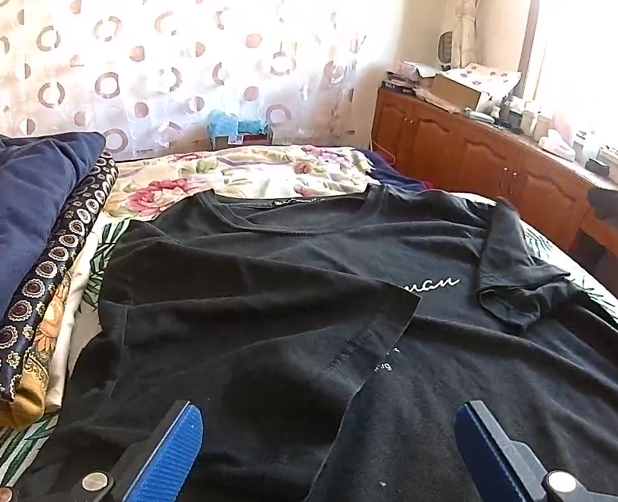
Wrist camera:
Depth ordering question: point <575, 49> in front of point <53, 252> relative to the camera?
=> No
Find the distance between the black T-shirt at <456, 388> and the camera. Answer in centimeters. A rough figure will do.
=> Depth: 20cm.
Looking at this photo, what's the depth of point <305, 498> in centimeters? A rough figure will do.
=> It's about 14cm away.
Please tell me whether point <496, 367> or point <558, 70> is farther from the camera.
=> That would be point <558, 70>.
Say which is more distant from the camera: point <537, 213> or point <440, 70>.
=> The farther one is point <440, 70>.
